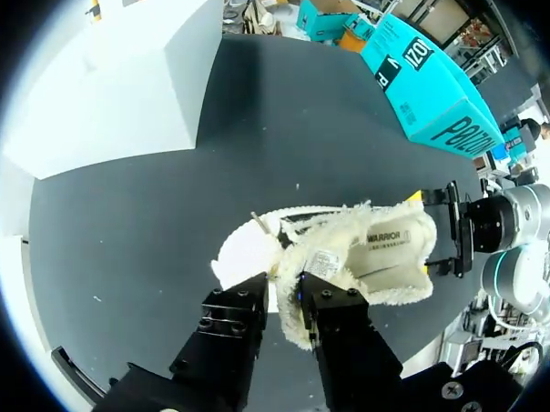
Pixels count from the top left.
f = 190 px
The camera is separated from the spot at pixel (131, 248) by 7 inches.
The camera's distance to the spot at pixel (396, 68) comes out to 10 inches.
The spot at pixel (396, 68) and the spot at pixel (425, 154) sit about 7 inches from each other.
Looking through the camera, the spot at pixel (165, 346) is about 6 inches away.
